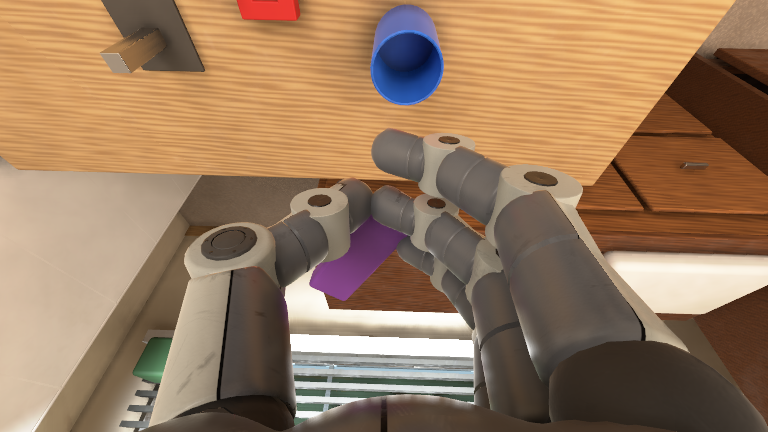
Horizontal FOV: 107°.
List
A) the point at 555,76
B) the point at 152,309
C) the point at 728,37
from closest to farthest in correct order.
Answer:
the point at 555,76 → the point at 728,37 → the point at 152,309

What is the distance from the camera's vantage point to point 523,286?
0.063m

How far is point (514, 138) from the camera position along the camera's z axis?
65.8cm

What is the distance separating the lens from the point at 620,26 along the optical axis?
0.486 m

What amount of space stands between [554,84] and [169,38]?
717 mm

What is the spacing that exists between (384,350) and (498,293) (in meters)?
1.529

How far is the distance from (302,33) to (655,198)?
96.0 cm

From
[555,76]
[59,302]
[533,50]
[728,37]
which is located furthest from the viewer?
[728,37]

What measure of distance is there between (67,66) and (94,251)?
74.0cm

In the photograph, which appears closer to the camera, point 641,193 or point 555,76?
point 555,76

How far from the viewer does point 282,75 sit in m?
0.565

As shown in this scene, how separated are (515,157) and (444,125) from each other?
0.665 ft

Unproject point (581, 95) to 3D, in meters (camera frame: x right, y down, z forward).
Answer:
(0.395, -0.241, 0.578)

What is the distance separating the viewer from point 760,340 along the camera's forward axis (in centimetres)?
92.0

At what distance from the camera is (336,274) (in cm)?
18.9

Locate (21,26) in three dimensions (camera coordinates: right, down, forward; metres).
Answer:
(-0.643, -0.336, 0.512)

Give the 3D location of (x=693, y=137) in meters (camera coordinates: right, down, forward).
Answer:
(1.040, -0.264, 0.970)

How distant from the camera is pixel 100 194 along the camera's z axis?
3.399ft

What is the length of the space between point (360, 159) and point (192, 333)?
2.187 ft

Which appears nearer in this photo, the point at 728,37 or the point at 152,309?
the point at 728,37

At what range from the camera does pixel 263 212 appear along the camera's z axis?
6.669 ft

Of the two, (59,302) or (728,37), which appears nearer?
(59,302)

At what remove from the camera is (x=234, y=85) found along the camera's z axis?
0.583 meters
